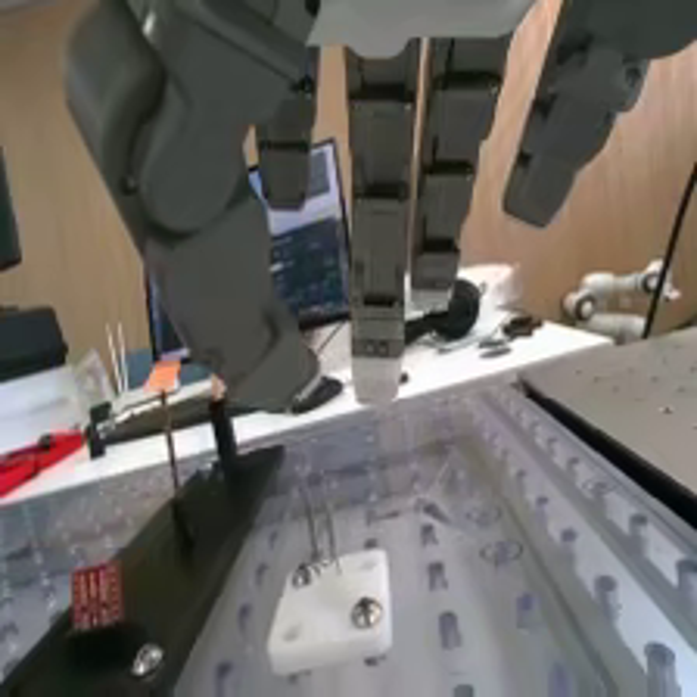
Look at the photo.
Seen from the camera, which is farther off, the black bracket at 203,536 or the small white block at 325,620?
the black bracket
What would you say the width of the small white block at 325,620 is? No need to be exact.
approx. 0.04 m
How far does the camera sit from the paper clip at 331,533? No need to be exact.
approx. 0.20 m
